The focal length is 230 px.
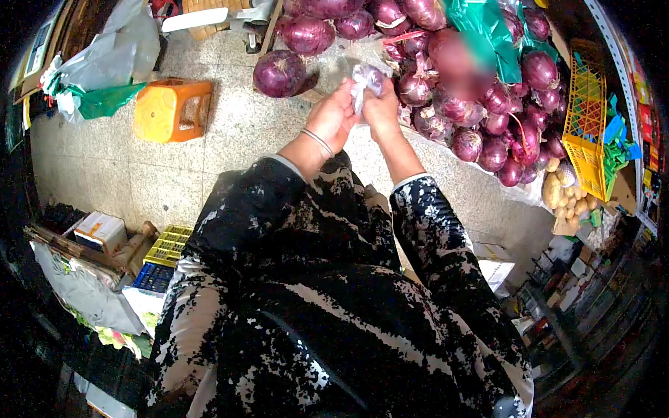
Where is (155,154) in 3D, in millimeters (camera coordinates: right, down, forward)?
(-1075, -350, 1032)

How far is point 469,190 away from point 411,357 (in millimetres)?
1550

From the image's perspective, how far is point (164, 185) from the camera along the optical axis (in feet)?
3.675

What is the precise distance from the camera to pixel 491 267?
1398 millimetres

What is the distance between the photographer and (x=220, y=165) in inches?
43.31

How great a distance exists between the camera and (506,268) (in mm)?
1444

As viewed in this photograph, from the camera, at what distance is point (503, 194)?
29.31 inches

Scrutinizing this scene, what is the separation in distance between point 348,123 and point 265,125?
0.836 metres

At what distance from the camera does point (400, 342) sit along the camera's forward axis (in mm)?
150

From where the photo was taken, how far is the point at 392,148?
33.2 centimetres

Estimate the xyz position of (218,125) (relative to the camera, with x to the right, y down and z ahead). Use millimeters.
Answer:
(-598, -442, 1015)

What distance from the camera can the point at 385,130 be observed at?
1.075ft

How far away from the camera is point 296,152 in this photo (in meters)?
0.284

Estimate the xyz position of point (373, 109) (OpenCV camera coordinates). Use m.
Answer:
(0.061, -0.155, 0.327)

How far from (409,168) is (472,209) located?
1.459 metres

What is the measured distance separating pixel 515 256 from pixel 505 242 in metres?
0.353
